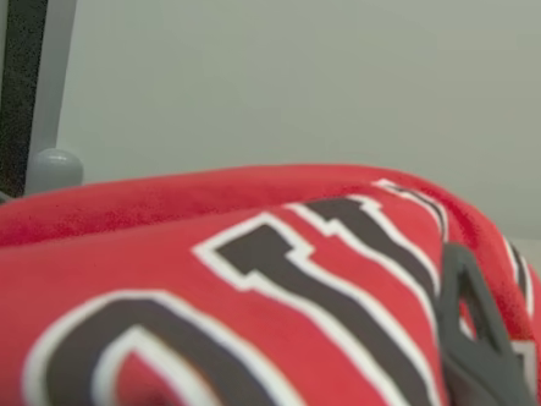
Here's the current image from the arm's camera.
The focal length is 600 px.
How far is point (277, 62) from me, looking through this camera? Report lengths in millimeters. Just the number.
563
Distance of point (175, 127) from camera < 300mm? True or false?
False
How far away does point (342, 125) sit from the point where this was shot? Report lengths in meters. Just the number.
0.620
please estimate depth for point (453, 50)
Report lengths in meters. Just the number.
0.599
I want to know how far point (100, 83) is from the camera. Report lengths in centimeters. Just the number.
53.8
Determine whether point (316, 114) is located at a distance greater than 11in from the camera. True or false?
True
